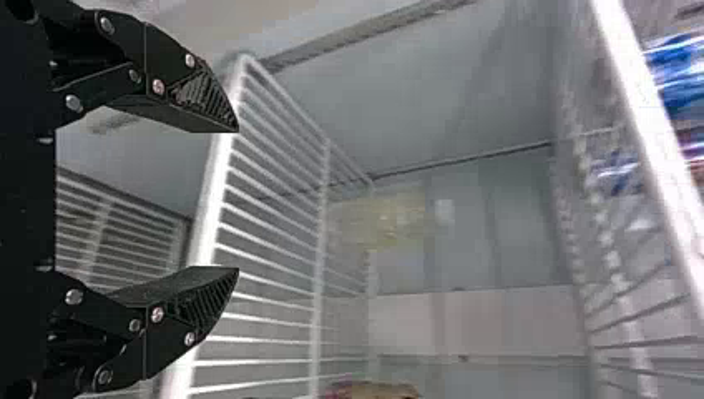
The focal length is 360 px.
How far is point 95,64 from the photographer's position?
110 millimetres

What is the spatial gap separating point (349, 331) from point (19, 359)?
0.496m

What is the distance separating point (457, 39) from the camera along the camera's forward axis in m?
0.339

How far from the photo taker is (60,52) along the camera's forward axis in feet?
0.339

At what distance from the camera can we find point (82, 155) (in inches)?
21.49

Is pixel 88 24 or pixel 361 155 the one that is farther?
pixel 361 155

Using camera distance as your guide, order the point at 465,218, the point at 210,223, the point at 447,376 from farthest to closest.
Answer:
the point at 465,218
the point at 447,376
the point at 210,223

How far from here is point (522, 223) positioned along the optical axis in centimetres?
51.6

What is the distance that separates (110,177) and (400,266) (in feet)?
1.687

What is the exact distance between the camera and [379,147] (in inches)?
20.52

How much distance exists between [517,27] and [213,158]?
0.961 feet

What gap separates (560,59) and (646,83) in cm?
20.3

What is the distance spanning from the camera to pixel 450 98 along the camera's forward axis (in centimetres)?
42.0

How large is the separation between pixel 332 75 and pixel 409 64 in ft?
0.267

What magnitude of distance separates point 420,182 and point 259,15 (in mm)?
368

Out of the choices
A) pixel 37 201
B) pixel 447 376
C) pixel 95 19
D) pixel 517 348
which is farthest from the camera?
pixel 447 376

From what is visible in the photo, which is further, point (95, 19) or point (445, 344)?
point (445, 344)

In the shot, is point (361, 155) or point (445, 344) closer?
point (445, 344)

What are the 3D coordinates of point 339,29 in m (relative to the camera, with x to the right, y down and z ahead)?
(-0.017, -0.155, 0.331)

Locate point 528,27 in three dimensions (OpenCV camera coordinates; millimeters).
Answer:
(155, -154, 324)

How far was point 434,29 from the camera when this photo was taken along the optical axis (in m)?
0.328

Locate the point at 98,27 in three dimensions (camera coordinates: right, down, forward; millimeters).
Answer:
(-75, -49, 104)

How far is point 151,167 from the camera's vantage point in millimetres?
580
